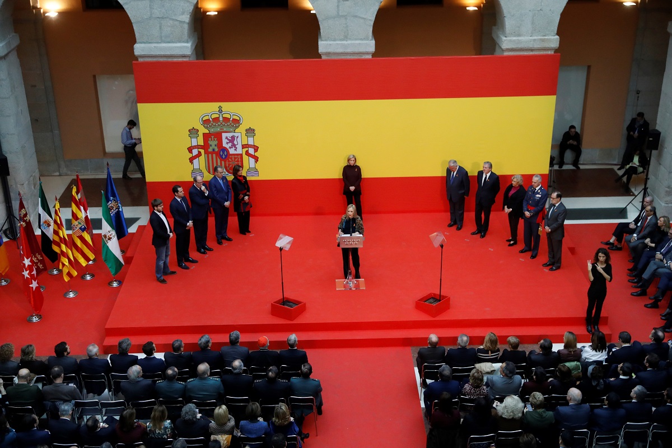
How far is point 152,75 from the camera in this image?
1519 centimetres

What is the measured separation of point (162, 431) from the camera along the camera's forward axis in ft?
29.6

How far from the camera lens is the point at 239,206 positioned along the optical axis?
49.7ft

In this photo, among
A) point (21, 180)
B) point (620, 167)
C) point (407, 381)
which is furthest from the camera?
point (620, 167)

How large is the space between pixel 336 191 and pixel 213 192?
9.41ft

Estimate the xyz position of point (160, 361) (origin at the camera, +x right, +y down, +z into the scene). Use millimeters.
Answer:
(-2428, 1902, 10344)

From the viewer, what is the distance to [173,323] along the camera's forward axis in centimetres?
1245

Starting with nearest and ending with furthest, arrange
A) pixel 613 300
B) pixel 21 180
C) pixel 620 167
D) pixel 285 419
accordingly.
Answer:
pixel 285 419 < pixel 613 300 < pixel 21 180 < pixel 620 167

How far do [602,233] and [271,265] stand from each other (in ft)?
23.3

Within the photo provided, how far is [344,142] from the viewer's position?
15.8 meters

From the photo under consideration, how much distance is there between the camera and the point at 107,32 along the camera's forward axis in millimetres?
18625

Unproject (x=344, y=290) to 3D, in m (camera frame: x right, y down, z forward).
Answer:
(0.15, 1.20, 13.36)

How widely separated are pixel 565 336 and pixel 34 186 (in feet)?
39.8

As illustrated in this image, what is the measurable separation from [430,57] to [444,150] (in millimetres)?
1975

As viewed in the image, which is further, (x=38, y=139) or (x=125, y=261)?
(x=38, y=139)

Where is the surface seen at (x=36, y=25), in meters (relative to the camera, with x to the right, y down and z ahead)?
(-7.37, -4.89, 18.42)

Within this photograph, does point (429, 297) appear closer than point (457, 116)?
Yes

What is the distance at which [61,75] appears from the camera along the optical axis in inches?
744

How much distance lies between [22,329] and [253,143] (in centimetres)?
583

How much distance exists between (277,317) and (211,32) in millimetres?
9084

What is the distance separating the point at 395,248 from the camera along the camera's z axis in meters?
14.8

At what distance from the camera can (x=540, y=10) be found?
49.6 ft

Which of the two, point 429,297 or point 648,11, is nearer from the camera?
point 429,297
